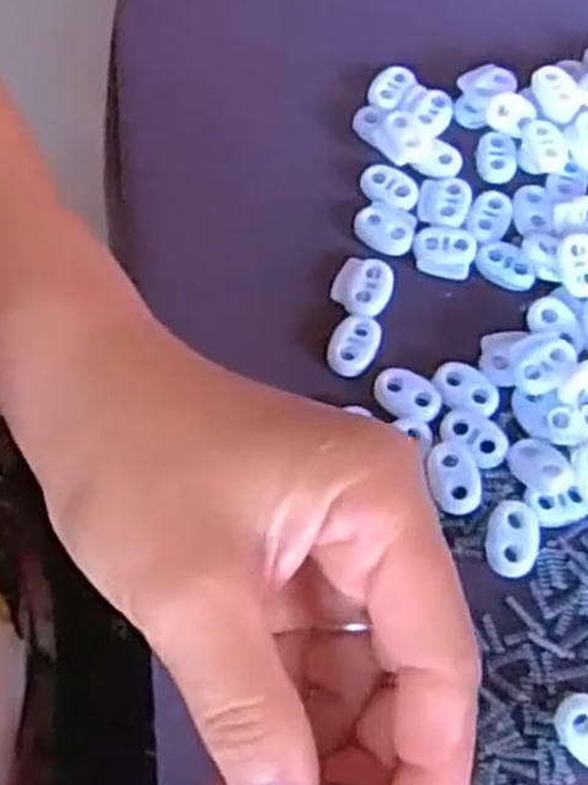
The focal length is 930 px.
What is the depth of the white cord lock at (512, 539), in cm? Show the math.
Edge pixels: (512, 499), (512, 579)
Actual size ≈ 2.4 cm
Size in pixels = 579 − 499 = 80 px
Distance from the camera = focal length × actual size ÷ size in pixels = 930 × 2.4 ÷ 80 = 27.9 cm
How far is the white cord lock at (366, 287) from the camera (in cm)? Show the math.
Edge pixels: (330, 287), (393, 287)
Actual size ≈ 2.2 cm
Size in pixels = 393 − 330 = 63 px
Distance from the camera = focal length × actual size ÷ size in pixels = 930 × 2.2 ÷ 63 = 32.5 cm
